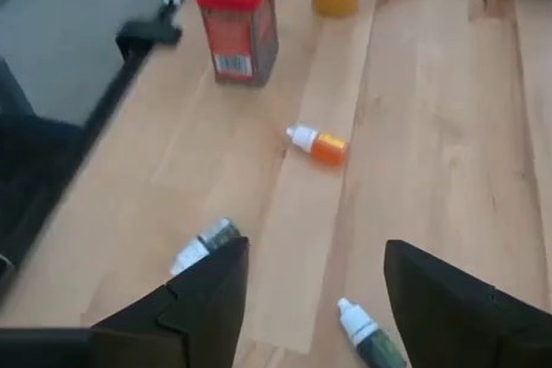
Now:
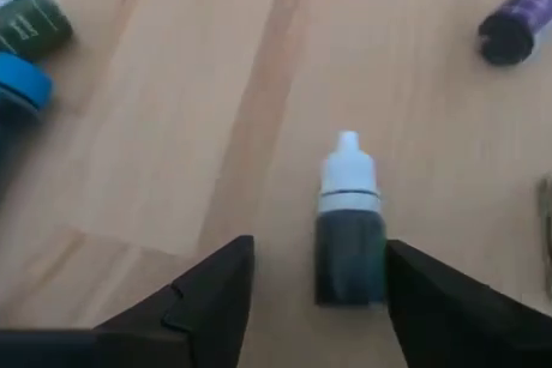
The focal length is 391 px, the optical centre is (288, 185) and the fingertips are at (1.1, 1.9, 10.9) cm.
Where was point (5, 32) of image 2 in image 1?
[217, 244]
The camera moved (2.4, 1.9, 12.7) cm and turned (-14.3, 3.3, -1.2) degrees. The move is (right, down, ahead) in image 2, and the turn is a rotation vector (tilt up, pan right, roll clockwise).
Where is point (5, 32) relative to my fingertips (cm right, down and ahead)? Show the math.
Match in image 1: (217, 244)
Lens distortion: small
With the camera's turn undone = (217, 244) rotated by (14.3, -3.3, 1.2) degrees = (194, 144)
Shift in x = 194 - 5 = 189 px
Pixels from centre = 194 - 288 = -94 px
Depth = (focal length * move right - pixels from centre * move ahead) / shift = (391 * 2.4 - (-94) * 12.7) / 189 = (938.4 - (-1193.8)) / 189 = 2132.2 / 189 = 11.3 cm
Right of the camera = (x - centre x) * depth / focal length = (5 - 288) * 11.3 / 391 = -8.2 cm
Down from the camera = (y - centre y) * depth / focal length = (32 - 185) * 11.3 / 391 = -4.4 cm
From the fingertips = (right, down, depth) - fingertips = (-8.2, -4.4, 11.3) - (1.1, 1.9, 10.9) = (-9.3, -6.3, 0.4) cm
Between the fingers? no
